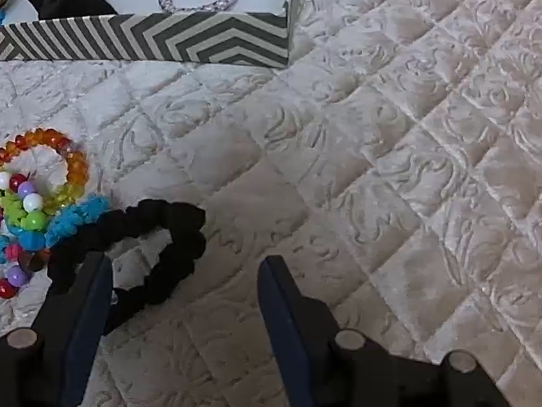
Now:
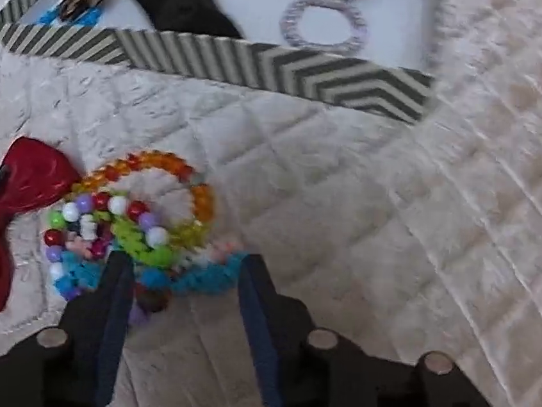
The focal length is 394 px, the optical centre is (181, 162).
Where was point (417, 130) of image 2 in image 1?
[286, 73]
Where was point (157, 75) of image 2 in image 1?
[48, 63]
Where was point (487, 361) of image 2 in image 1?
[382, 299]
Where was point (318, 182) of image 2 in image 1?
[183, 135]
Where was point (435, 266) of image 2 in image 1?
[309, 203]
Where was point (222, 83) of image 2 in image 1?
[101, 60]
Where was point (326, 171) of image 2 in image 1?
[191, 124]
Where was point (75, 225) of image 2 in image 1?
out of view
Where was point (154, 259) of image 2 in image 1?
[30, 223]
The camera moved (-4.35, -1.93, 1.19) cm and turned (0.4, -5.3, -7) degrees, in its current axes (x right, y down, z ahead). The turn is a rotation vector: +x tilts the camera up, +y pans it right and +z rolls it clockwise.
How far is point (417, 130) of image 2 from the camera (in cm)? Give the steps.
Match in image 1: (286, 73)
Lens distortion: too large to triangulate
Depth ≈ 17.3 cm
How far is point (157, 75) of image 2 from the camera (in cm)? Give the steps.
Match in image 1: (48, 63)
Lens distortion: too large to triangulate
Depth ≈ 24.9 cm
